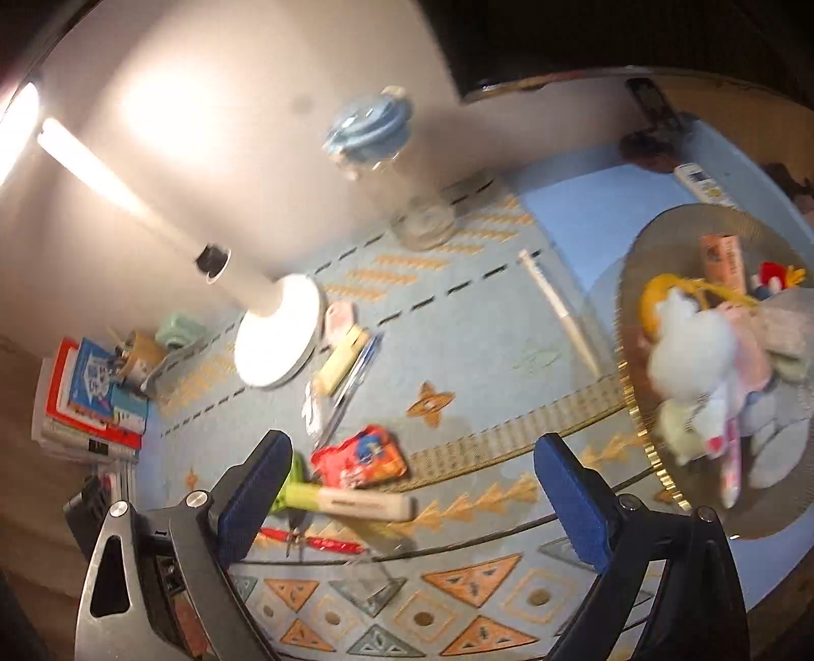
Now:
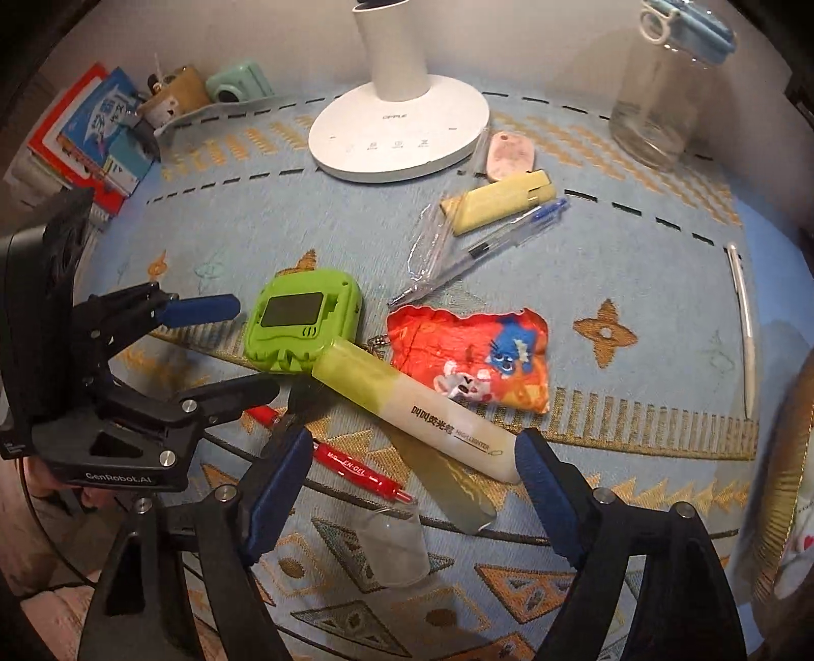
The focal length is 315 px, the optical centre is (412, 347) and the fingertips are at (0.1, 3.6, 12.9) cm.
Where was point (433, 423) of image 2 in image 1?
[346, 505]
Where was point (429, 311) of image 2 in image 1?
[324, 450]
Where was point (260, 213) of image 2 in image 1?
[234, 426]
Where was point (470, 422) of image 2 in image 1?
[362, 497]
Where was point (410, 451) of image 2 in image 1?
[351, 524]
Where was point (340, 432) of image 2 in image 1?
[320, 529]
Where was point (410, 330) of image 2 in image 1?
[323, 463]
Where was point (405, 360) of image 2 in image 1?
[326, 479]
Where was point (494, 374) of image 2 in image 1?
[363, 468]
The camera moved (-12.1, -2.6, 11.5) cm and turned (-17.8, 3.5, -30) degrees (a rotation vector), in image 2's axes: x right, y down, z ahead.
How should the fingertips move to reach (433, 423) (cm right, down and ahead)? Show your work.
Same point in image 1: (346, 505)
Lens distortion: too large to triangulate
Estimated depth: about 14.1 cm
Right of the camera = (x - centre x) * depth / focal length = (433 - 412) * 14.1 / 315 = 0.9 cm
Down from the camera = (y - centre y) * depth / focal length = (423 - 347) * 14.1 / 315 = 3.4 cm
From the fingertips = (right, down, depth) - fingertips = (0.9, 3.4, 14.1) - (0.1, 3.6, 12.9) = (0.8, -0.2, 1.2) cm
Would the fingertips close on that exact spot? maybe
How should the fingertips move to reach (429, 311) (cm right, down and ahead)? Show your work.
Same point in image 1: (324, 450)
Lens distortion: too large to triangulate
Estimated depth: about 15.9 cm
Right of the camera = (x - centre x) * depth / focal length = (429 - 412) * 15.9 / 315 = 0.9 cm
Down from the camera = (y - centre y) * depth / focal length = (311 - 347) * 15.9 / 315 = -1.8 cm
From the fingertips = (right, down, depth) - fingertips = (0.9, -1.8, 15.9) - (0.1, 3.6, 12.9) = (0.8, -5.4, 3.0) cm
Would the fingertips close on that exact spot? no
